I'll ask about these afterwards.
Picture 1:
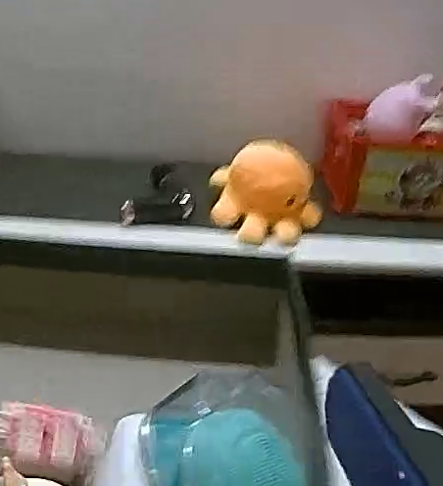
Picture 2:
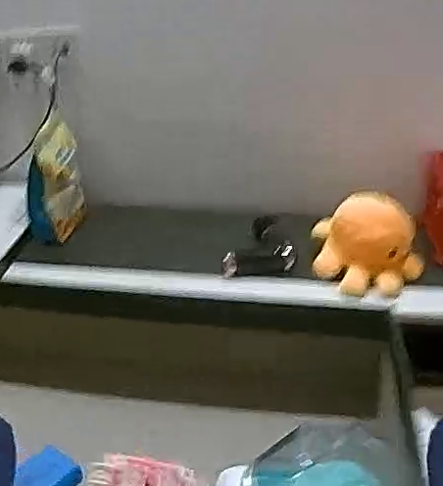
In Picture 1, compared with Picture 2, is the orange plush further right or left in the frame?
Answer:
Left
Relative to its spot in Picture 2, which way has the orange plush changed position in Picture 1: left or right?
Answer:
Left
